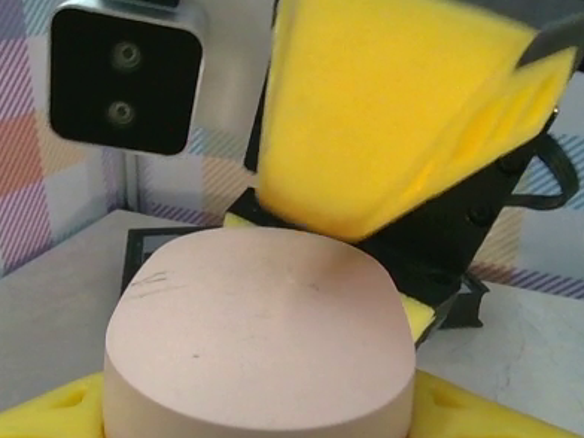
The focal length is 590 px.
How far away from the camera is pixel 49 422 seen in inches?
2.76

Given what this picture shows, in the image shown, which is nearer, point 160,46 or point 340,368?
point 340,368

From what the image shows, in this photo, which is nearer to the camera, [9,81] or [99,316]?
[99,316]

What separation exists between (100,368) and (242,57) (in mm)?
412

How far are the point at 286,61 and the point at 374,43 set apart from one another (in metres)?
0.01

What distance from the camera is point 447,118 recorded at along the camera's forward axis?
0.07 m

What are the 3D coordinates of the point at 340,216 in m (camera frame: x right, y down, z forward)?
(0.006, 0.000, 0.079)

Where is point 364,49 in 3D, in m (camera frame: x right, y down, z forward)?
(0.009, -0.022, 0.076)

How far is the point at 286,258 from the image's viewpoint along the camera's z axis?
0.09m

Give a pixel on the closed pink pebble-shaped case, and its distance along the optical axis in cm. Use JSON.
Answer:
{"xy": [259, 367], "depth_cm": 6.4}

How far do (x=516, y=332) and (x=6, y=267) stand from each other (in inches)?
22.65

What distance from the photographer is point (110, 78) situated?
156mm

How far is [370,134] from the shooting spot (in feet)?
0.25

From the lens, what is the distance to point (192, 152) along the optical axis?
856 millimetres

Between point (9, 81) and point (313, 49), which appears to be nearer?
point (313, 49)

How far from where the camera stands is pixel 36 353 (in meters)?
0.52

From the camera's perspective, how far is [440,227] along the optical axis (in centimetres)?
15.7
